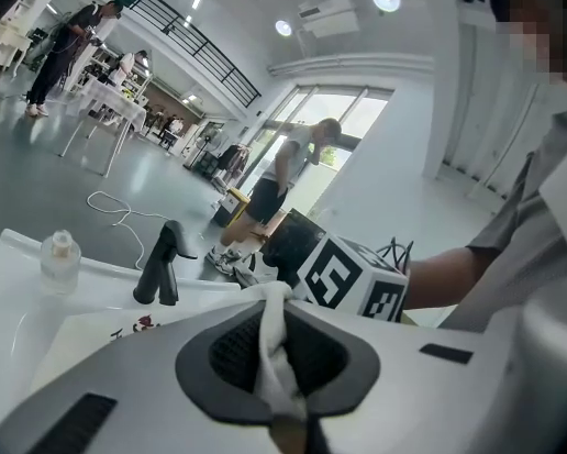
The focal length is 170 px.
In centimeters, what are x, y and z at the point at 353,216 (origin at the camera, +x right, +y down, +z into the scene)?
(101.3, -15.5, 232.1)

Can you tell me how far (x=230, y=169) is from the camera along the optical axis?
13.110 ft

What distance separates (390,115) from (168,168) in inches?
171.05

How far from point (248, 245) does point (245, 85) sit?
5.415 meters

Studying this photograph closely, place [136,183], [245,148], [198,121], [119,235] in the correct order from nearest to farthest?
[119,235]
[136,183]
[245,148]
[198,121]

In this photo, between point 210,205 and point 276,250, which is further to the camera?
point 210,205

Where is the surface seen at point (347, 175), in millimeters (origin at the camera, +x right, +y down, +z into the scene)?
(1042, -822, 2522)

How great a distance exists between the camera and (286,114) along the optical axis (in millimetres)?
4332

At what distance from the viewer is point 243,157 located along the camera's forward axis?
3.968 m

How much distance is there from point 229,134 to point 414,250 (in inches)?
228.98

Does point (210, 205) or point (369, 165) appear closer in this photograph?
point (369, 165)

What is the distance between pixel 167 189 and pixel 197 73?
4.131 m

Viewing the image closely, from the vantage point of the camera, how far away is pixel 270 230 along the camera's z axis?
3.103 meters

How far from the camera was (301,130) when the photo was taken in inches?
45.86

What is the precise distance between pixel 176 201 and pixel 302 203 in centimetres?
220.6

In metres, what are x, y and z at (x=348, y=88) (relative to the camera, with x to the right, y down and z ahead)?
(1.775, -3.570, 3.402)

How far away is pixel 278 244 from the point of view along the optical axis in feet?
6.032

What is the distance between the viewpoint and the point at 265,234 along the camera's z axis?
10.102ft

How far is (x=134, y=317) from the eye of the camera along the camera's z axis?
8.16 inches

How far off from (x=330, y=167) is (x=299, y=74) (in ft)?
12.218

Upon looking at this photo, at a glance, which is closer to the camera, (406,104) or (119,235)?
(119,235)

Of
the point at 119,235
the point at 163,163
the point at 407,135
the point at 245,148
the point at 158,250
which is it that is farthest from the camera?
the point at 245,148

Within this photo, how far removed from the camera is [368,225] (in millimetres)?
2167
